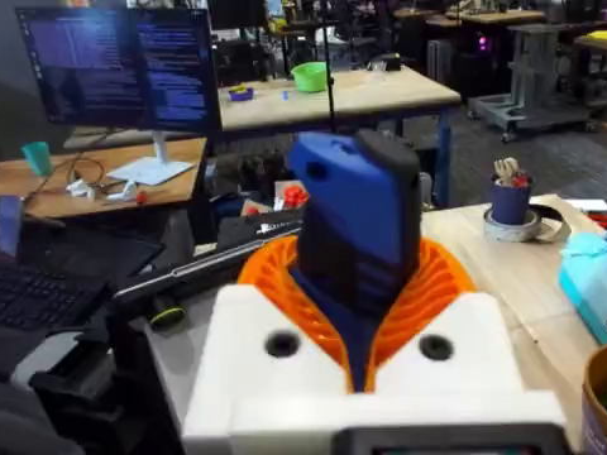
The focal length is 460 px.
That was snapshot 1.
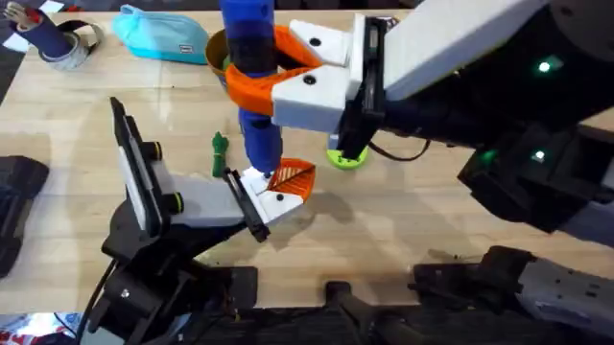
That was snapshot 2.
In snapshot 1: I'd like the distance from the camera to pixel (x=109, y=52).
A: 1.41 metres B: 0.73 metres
A
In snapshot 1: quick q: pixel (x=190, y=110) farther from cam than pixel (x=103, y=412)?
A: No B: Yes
B
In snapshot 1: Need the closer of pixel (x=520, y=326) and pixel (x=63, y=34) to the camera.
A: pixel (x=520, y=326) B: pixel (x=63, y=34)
A
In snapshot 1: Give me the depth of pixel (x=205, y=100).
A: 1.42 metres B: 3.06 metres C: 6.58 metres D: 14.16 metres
A
